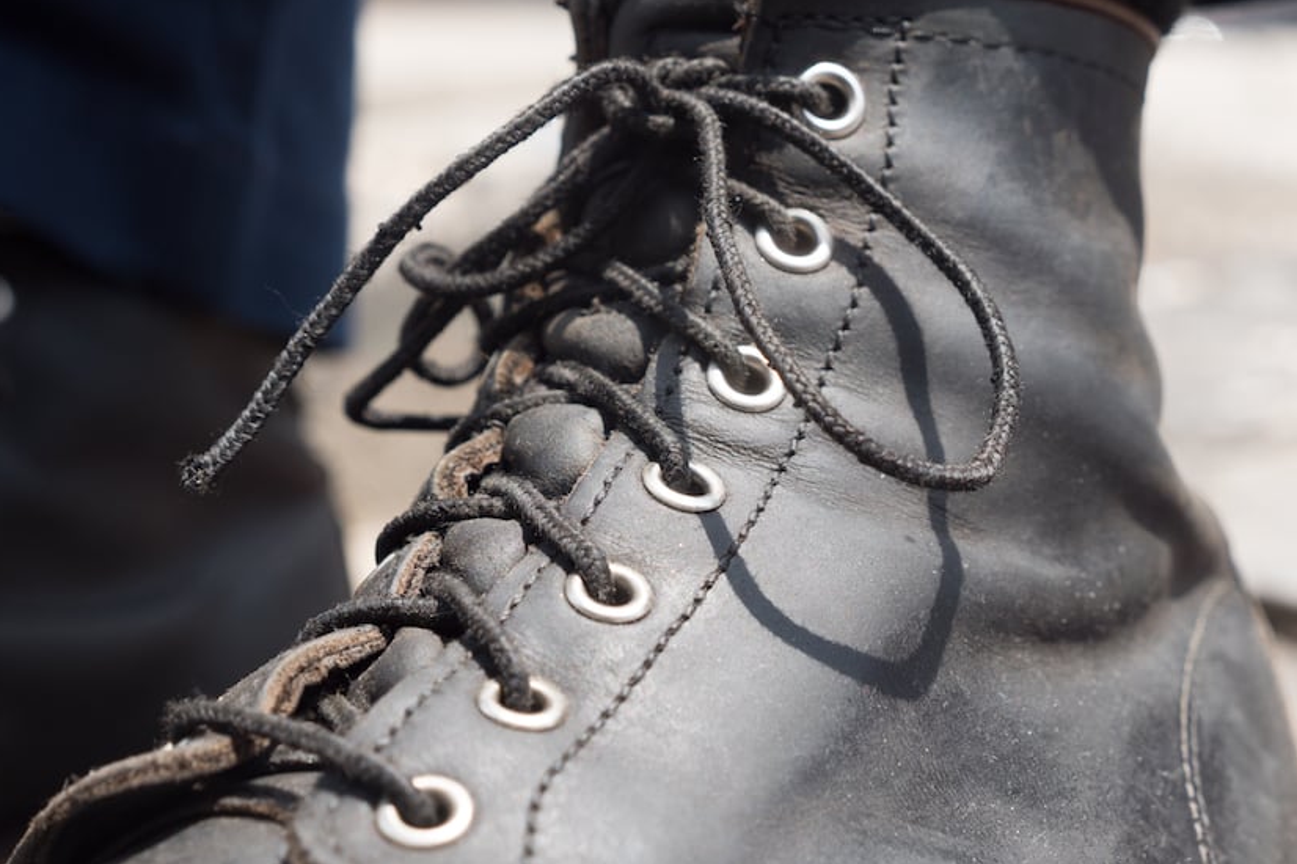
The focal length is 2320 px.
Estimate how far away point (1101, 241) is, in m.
0.350
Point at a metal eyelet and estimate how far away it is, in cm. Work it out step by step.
Location: (429, 833)
Edges: (380, 834), (473, 798)
Apparent span = sqrt((473 - 380)**2 + (834 - 798)**2) = 100 px
True span ~ 1.2 cm
Depth = focal length * true span / apparent span = 2320 * 1.2 / 100 = 27.8 cm
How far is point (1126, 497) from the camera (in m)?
0.347
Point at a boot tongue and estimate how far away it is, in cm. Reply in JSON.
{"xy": [683, 14], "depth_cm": 33.8}
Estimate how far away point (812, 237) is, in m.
0.327
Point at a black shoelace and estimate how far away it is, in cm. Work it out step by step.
Location: (551, 266)
Edges: (175, 731), (828, 102)
Apparent span = sqrt((828 - 175)**2 + (731 - 102)**2) = 907 px
True span ~ 12.5 cm
Depth = focal length * true span / apparent span = 2320 * 12.5 / 907 = 32.0 cm
